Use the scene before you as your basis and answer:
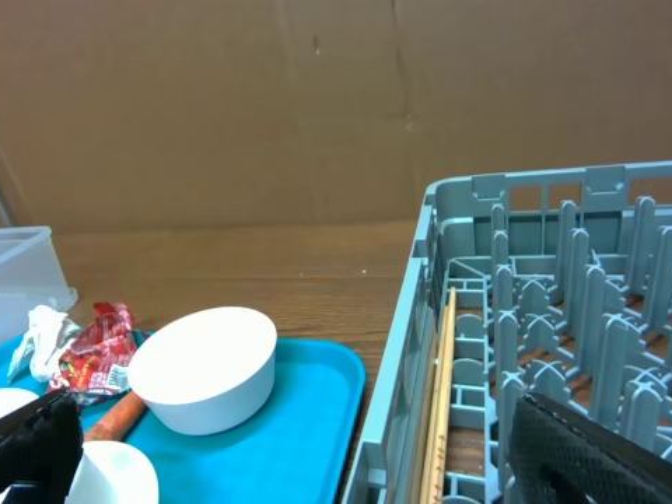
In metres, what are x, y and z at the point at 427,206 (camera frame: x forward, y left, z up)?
(0.402, -0.078, 0.040)

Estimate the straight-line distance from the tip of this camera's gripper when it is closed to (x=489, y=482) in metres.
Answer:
0.211

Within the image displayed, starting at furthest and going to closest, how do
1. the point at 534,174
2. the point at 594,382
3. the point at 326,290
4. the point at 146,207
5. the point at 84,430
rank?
the point at 146,207
the point at 326,290
the point at 534,174
the point at 84,430
the point at 594,382

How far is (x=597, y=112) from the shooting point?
1.715 feet

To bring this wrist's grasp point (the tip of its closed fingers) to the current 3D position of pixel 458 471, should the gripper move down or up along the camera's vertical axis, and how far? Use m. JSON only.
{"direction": "down", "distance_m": 0.099}

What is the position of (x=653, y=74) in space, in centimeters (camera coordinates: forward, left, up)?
(49.5, -32.4, 18.2)

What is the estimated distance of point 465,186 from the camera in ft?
1.474

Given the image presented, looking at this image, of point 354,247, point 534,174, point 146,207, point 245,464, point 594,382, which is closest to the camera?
point 594,382

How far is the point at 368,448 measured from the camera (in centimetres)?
19.1

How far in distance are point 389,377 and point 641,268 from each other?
285 mm

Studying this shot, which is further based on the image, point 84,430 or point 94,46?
point 94,46

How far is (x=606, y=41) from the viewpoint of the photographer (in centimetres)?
49.2

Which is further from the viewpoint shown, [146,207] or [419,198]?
[146,207]

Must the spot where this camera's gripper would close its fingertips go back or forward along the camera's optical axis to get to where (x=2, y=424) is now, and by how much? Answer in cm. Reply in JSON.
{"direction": "back", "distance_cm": 2.4}

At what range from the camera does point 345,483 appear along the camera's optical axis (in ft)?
0.925

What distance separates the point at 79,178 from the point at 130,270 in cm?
28.5

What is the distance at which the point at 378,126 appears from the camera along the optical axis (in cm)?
59.6

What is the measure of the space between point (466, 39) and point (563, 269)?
28.4cm

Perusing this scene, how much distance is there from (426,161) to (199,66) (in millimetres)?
344

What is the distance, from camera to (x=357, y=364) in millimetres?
360

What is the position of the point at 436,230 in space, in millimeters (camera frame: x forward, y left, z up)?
(419, -89, 20)

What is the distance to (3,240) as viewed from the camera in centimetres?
55.9

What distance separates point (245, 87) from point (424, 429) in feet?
1.681

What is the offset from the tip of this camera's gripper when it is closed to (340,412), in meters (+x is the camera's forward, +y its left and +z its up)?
(0.244, -0.012, -0.084)

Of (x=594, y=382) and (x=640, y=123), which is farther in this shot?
(x=640, y=123)

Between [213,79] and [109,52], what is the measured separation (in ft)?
0.602

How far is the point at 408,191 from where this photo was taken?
0.623 metres
